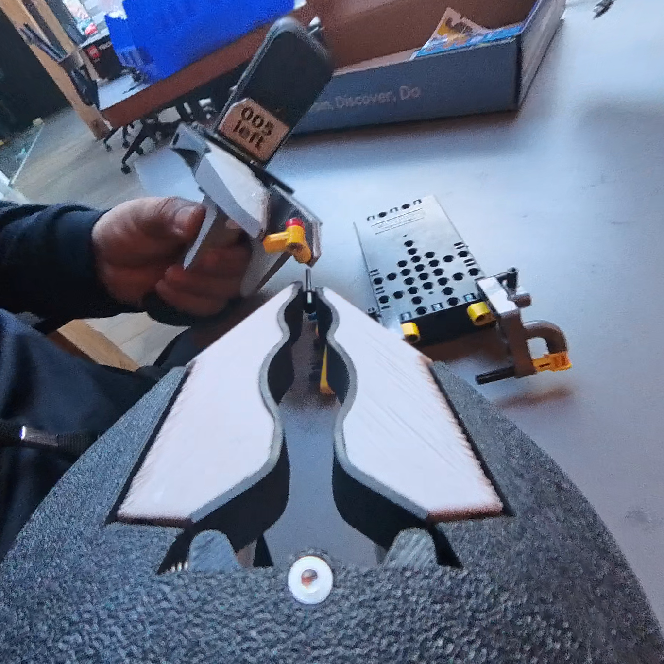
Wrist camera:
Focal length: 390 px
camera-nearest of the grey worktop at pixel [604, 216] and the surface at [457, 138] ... the grey worktop at pixel [604, 216]
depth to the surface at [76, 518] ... 0.061 m
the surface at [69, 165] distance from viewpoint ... 4.000 m
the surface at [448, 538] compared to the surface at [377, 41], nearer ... the surface at [448, 538]
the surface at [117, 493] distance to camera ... 0.064 m
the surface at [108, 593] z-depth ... 0.052 m
